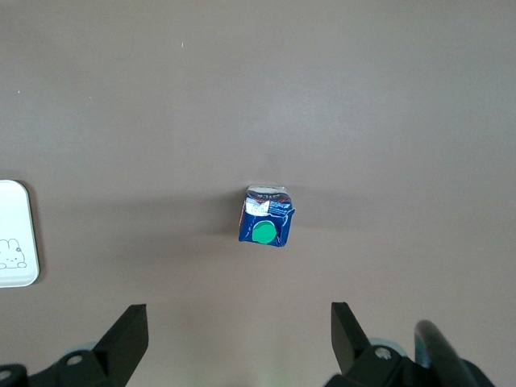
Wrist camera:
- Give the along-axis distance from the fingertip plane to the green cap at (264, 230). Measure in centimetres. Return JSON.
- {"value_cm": 26.7}
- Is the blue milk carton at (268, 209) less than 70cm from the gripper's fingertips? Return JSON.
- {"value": true}
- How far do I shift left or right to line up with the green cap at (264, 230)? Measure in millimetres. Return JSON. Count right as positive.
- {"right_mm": 19}
